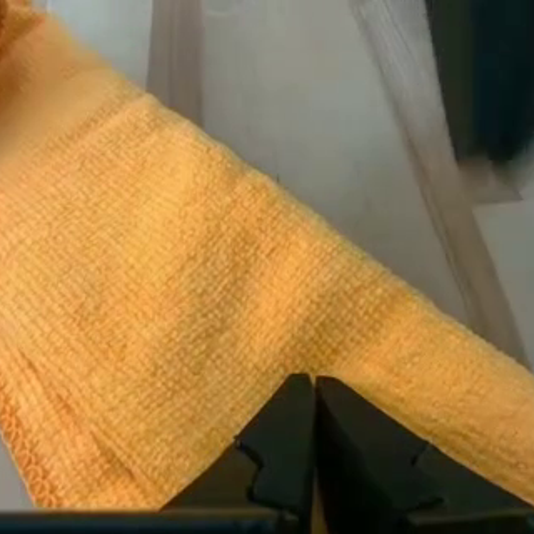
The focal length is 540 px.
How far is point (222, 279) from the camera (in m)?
0.123
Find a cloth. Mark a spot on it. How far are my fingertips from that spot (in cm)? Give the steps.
Where the fingertips would meet: at (313, 399), depth ≈ 11.0 cm
Cloth: at (194, 317), depth ≈ 11.9 cm
Ahead = object depth - fingertip depth = 11.9 - 11.0 = 0.9 cm
Right of the fingertips ≈ -2.5 cm
Down from the fingertips ≈ -1.6 cm
Distance = sqrt(ahead^2 + right^2 + down^2) = sqrt(0.9^2 + (-2.5)^2 + (-1.6)^2) = 3.1 cm
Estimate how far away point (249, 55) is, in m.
0.181
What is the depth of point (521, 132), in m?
0.074
